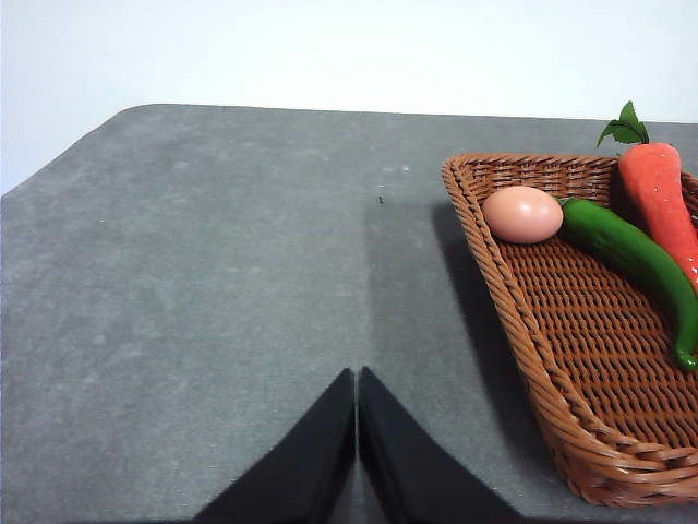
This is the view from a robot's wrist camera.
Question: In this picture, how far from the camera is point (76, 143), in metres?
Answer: 0.618 metres

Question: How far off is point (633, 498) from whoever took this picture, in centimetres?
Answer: 20.0 centimetres

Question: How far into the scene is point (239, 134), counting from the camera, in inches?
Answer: 25.7 inches

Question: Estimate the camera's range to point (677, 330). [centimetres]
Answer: 30.5 centimetres

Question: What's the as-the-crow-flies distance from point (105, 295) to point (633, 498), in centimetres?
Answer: 34.2 centimetres

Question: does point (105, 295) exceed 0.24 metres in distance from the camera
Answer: Yes

